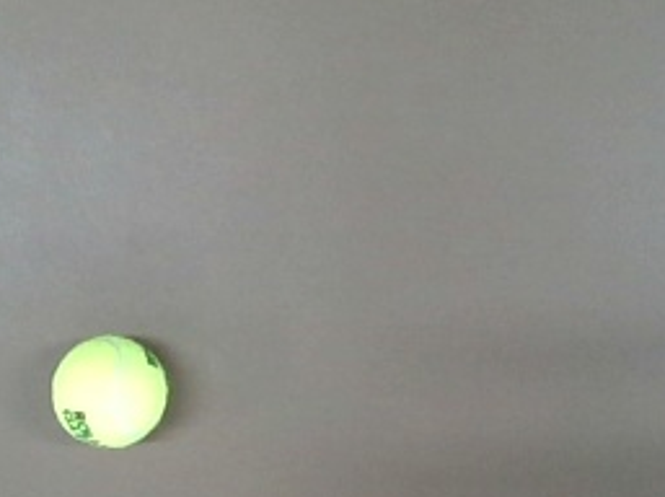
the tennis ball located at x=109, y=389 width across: 6.6 centimeters.
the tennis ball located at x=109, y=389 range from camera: 58.3 centimeters.
